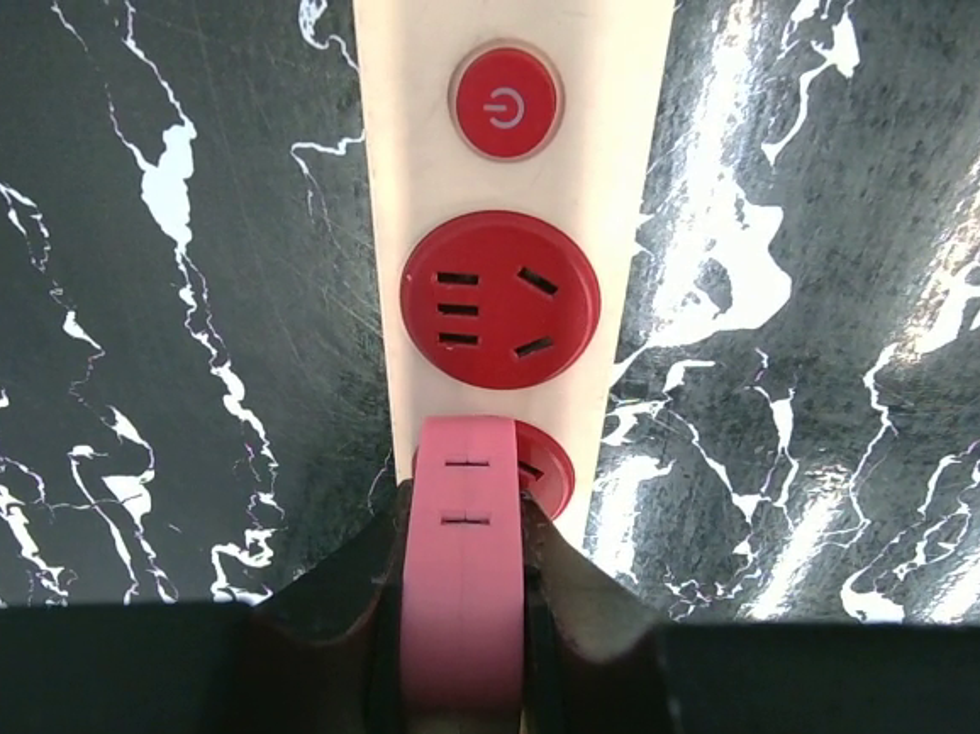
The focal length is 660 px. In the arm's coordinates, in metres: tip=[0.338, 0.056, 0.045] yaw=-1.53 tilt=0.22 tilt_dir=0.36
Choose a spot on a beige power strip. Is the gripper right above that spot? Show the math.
Beige power strip: pixel (602, 46)
Going straight down, the gripper lands at: (470, 498)
Error right in the image ≈ 0.018 m
Error up in the image ≈ 0.091 m
Image right, in the arm's axes = (cos(yaw), sin(yaw)) = (cos(-1.53), sin(-1.53)) = (0.041, -0.999)
Image up, in the arm's axes = (-sin(yaw), cos(yaw)) = (0.999, 0.041)
Move = error right × image right + error up × image up = 0.018 × (0.041, -0.999) + 0.091 × (0.999, 0.041) = (0.092, -0.014) m
Goal = tip + move = (0.338, 0.056) + (0.092, -0.014) = (0.430, 0.042) m
Length of the move = √(0.092² + (-0.014)²) = 0.093 m
Lined up (within 0.02 m)? 0.093 ≥ 0.02, so no
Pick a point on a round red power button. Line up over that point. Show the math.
Round red power button: pixel (504, 94)
Going straight down, the gripper lands at: (470, 498)
Error right in the image ≈ 0.004 m
Error up in the image ≈ 0.084 m
Image right, in the arm's axes = (cos(yaw), sin(yaw)) = (cos(-1.53), sin(-1.53)) = (0.041, -0.999)
Image up, in the arm's axes = (-sin(yaw), cos(yaw)) = (0.999, 0.041)
Move = error right × image right + error up × image up = 0.004 × (0.041, -0.999) + 0.084 × (0.999, 0.041) = (0.084, -0.001) m
Goal = tip + move = (0.338, 0.056) + (0.084, -0.001) = (0.422, 0.055) m
Length of the move = √(0.084² + (-0.001)²) = 0.084 m
Lined up already (within 0.02 m)? 0.084 ≥ 0.02, so no
